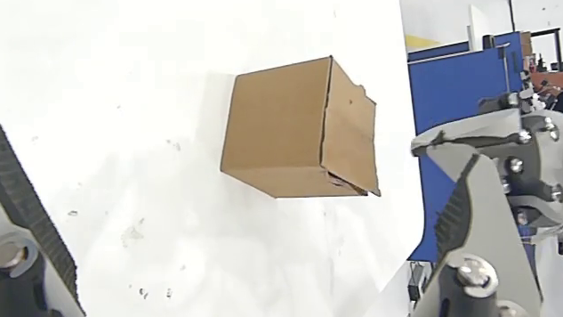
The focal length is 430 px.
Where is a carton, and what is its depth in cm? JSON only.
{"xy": [279, 140], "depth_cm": 28.8}
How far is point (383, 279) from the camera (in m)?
0.560
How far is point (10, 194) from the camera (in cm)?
8.6
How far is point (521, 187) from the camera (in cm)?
24.9
